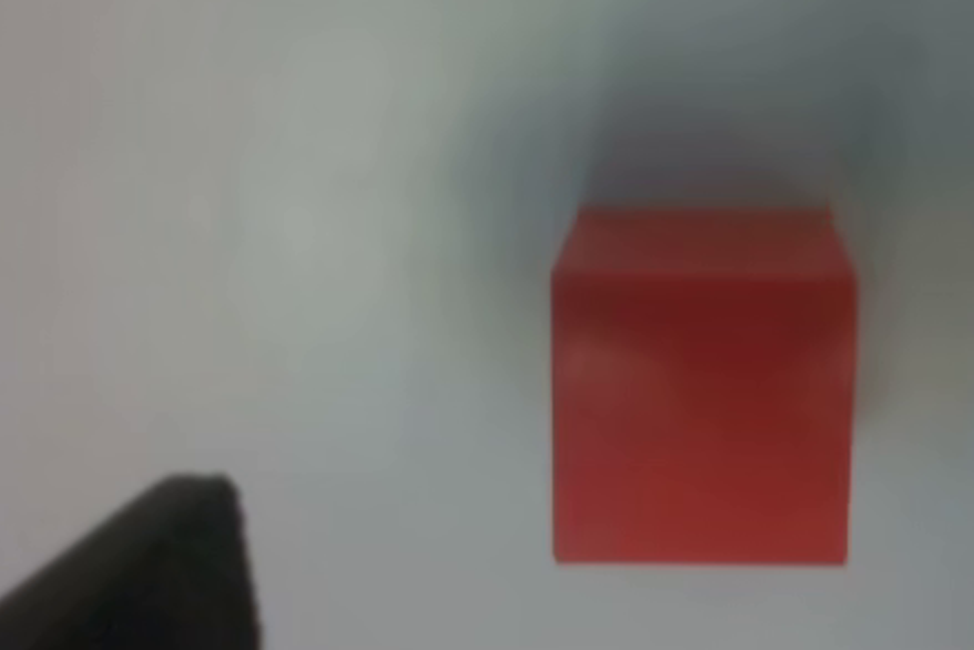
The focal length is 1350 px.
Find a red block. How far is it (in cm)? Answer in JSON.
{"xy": [699, 322], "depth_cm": 17.2}
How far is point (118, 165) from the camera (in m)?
0.21
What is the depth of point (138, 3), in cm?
20.4
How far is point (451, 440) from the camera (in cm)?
21.5
